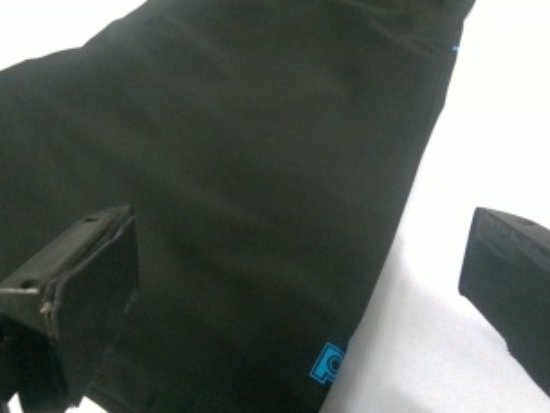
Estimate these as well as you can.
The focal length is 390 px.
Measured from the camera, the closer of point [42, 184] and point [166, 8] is point [42, 184].
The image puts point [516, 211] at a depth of 0.165 m.
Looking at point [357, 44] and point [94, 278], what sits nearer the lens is point [94, 278].
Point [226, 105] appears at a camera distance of 0.191 m.
